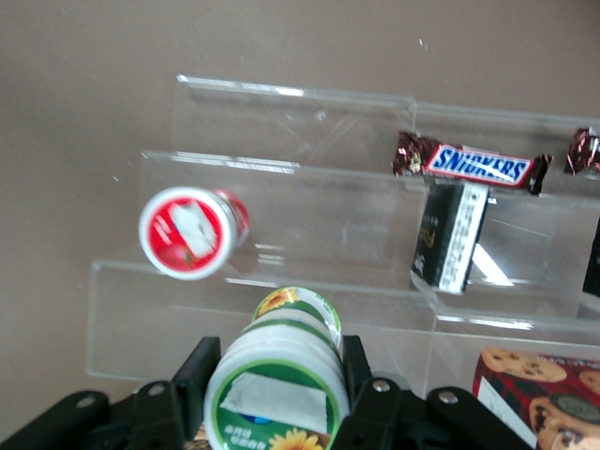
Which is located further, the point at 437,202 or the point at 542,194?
the point at 542,194

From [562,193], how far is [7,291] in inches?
23.85

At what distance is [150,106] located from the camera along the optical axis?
0.374 metres

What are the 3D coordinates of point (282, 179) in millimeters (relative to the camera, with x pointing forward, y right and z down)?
(379, -23, -48)

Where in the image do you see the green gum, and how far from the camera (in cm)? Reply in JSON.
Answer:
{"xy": [274, 388], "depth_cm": 12.2}

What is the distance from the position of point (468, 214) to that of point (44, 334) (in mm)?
444

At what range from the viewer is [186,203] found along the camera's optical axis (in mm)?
210

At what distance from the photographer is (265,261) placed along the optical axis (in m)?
0.386

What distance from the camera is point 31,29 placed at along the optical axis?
367mm

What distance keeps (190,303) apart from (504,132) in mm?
379

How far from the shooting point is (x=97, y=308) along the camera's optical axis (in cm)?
39.1

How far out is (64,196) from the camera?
15.02 inches

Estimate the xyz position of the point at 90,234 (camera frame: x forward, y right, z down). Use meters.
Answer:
(0.385, -0.229, 0.010)

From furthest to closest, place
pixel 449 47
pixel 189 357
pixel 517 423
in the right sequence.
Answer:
pixel 449 47 > pixel 517 423 > pixel 189 357

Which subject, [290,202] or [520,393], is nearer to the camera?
[520,393]

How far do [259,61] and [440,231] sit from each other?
0.254 metres

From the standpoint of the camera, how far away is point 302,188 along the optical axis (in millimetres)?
380

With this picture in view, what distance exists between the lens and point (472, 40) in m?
0.369

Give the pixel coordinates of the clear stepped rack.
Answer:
(309, 211)
